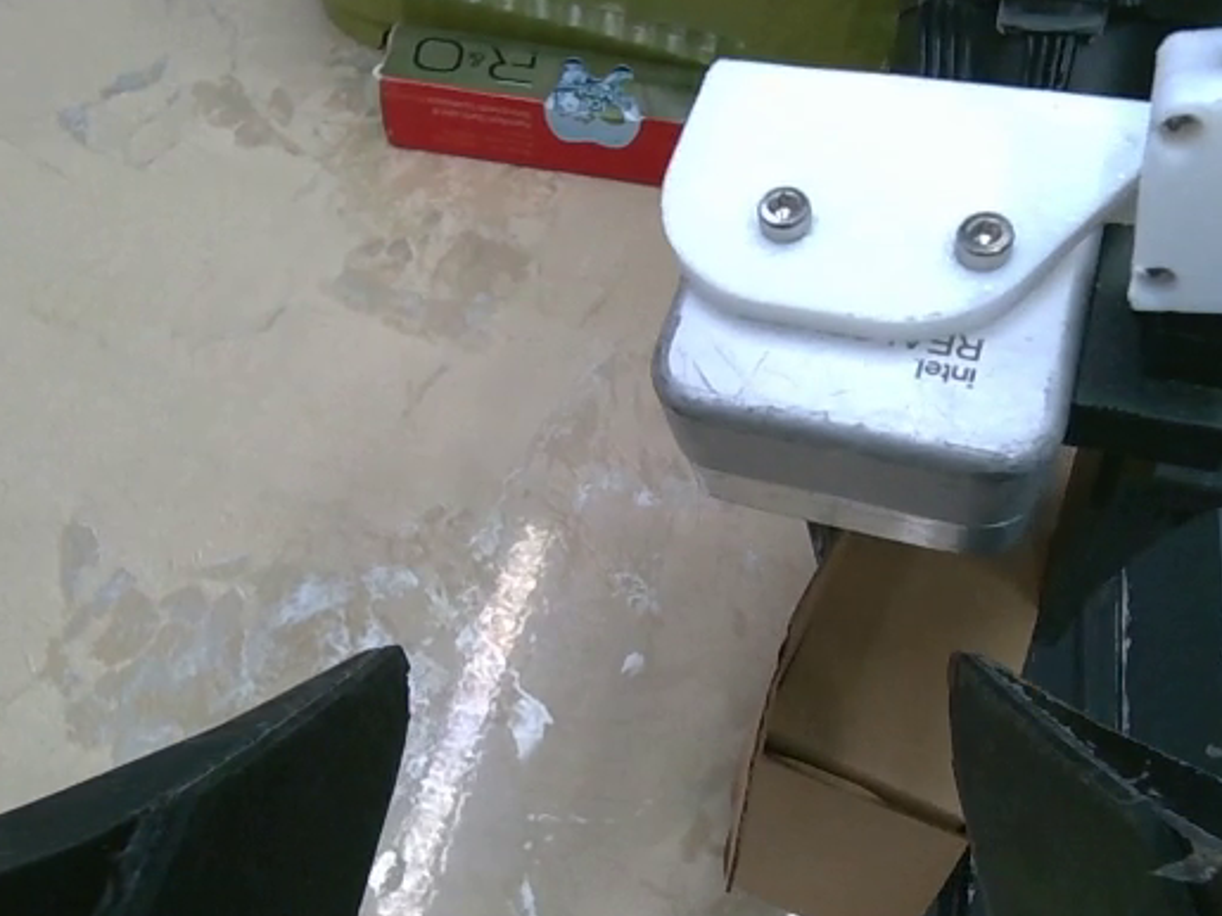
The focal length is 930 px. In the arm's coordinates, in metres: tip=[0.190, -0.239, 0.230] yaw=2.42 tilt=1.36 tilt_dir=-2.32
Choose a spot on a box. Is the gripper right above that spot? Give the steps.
Box: pixel (506, 100)
Going straight down, the gripper lands at: (673, 670)
Offset right in the picture: about -0.075 m
Offset up in the picture: about 0.361 m
Picture right, in the arm's axes = (cos(yaw), sin(yaw)) = (cos(2.42), sin(2.42)) = (-0.751, 0.661)
Picture up, in the arm's axes = (-sin(yaw), cos(yaw)) = (-0.661, -0.751)
Move = offset right * picture right + offset up * picture up = -0.075 * (-0.751, 0.661) + 0.361 * (-0.661, -0.751) = (-0.182, -0.321) m
New position = tip + move = (0.190, -0.239) + (-0.182, -0.321) = (0.008, -0.560) m
Length of the move = sqrt((-0.182)^2 + (-0.321)^2) = 0.369 m
Lined up (within 0.02 m)? 0.369 >= 0.02, so no
